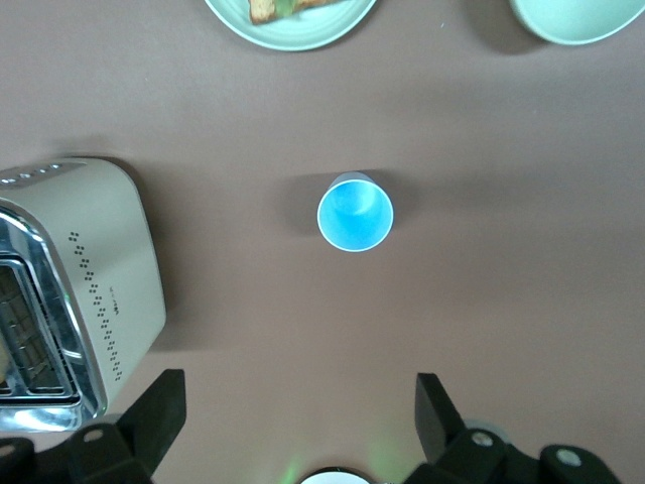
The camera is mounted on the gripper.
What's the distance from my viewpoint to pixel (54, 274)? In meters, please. 0.32 meters
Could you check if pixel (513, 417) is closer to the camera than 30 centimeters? No
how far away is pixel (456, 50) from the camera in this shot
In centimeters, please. 41 centimeters
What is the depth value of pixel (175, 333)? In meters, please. 0.56 meters
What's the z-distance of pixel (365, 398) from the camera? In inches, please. 24 inches
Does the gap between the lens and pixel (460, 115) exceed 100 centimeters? No
